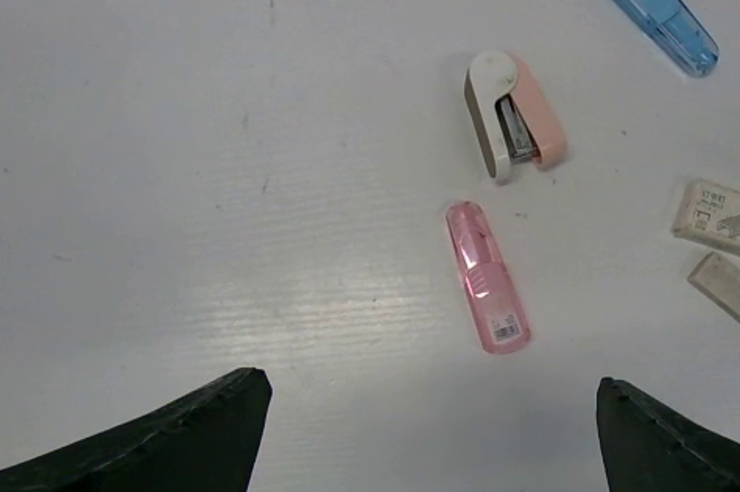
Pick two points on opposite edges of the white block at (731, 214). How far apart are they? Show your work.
Physical size ≈ 3.3 cm
Endpoints: (721, 248), (739, 192)
Size in the image = √((739 − 721)² + (248 − 192)²) = 59 px
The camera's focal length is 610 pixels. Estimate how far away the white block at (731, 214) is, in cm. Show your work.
Distance from the camera = focal length × physical size / size in the image = 610 × 3.3 / 59 = 34.1 cm
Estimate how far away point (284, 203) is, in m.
0.34
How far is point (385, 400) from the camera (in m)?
0.33
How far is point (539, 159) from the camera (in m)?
0.34
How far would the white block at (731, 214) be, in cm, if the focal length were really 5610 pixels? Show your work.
Distance from the camera = focal length × physical size / size in the image = 5610 × 3.3 / 59 = 313.8 cm
